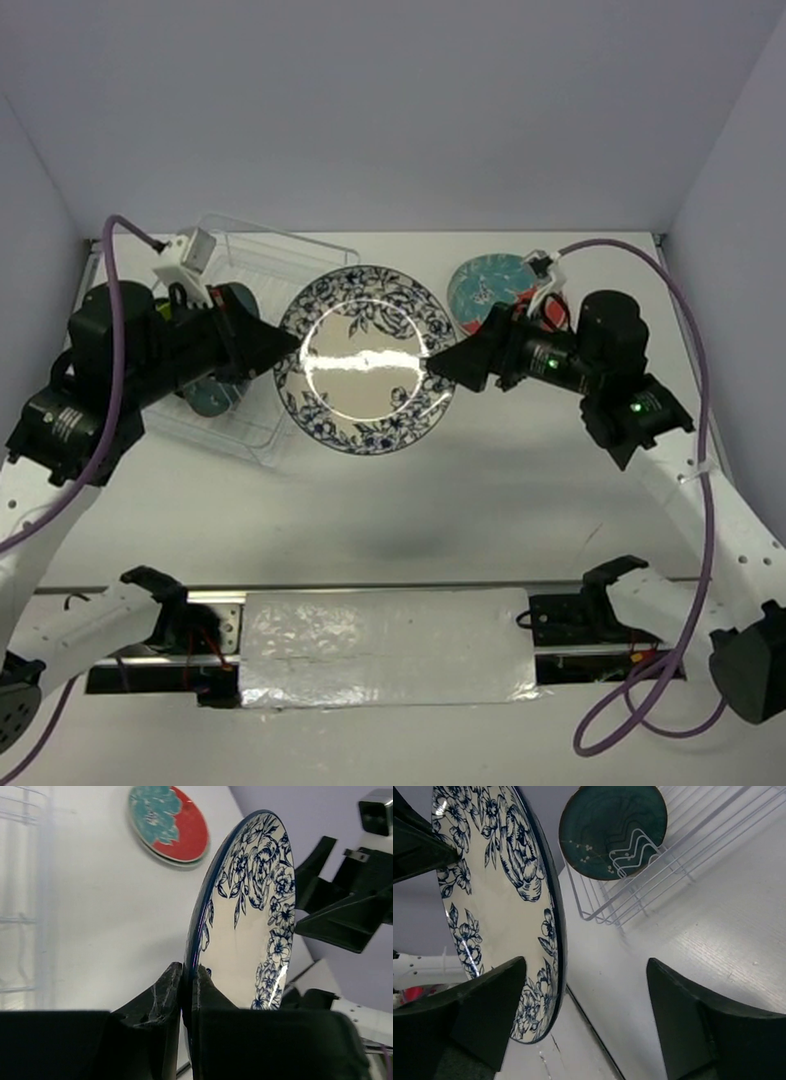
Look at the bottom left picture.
**Where along the depth axis is the red-and-teal plate @ [168, 822], counting from the camera, in centimeters?**
63.4 cm

**The spot at pixel [112, 895] from the red-and-teal plate @ [168, 822], distance, in centimeters?**
24.3 cm

**Depth comparison between the spot at pixel [90, 965] and the spot at pixel [37, 1006]: which is farther?**
The spot at pixel [90, 965]

**Work out how far the spot at pixel [225, 917] is from the spot at pixel [90, 965]. (Unit: centimeters)**
35.0 cm

**Between the spot at pixel [348, 807] and the spot at pixel [225, 917], which is at greater depth?**
The spot at pixel [348, 807]

